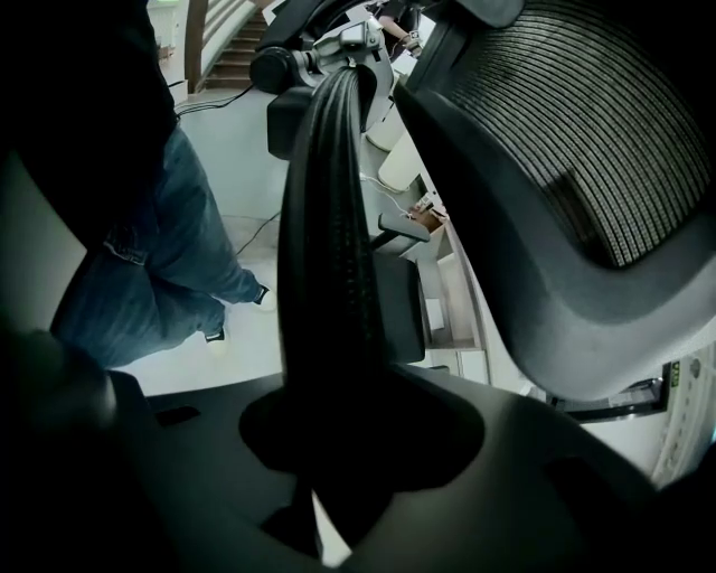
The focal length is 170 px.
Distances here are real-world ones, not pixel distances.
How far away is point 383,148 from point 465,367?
1709 millimetres

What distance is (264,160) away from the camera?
910 mm

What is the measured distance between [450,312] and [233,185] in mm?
1587

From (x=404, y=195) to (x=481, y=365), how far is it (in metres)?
1.282

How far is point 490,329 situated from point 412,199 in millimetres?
1149

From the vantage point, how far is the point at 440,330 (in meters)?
0.956

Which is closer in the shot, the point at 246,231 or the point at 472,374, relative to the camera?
the point at 472,374

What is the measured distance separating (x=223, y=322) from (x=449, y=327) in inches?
52.37

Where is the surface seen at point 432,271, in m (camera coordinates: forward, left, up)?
(1.109, -0.491, 0.076)

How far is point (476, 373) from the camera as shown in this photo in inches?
23.22

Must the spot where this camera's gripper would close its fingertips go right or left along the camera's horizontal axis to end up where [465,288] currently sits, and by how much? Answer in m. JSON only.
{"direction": "right", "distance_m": 0.489}

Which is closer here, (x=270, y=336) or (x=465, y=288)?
(x=465, y=288)

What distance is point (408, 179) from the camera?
1.145 m

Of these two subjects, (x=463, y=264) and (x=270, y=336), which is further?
(x=270, y=336)

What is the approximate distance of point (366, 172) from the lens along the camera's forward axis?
1.115 m

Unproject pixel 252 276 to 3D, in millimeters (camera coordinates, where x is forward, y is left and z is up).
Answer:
(805, 578, 29)

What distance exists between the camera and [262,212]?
0.834 metres

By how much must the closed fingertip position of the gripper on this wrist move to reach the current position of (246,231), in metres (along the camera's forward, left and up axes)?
(0.749, 0.663, 0.354)

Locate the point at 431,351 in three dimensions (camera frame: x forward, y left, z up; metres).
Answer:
(0.851, -0.386, -0.383)

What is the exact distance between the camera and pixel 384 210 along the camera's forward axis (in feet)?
3.629

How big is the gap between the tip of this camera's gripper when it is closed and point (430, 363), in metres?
0.930

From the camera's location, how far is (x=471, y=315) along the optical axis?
2.195 ft

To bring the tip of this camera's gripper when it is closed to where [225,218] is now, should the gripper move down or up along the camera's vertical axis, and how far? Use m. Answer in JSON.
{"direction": "up", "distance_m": 0.407}

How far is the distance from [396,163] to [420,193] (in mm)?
453

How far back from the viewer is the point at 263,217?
0.833m
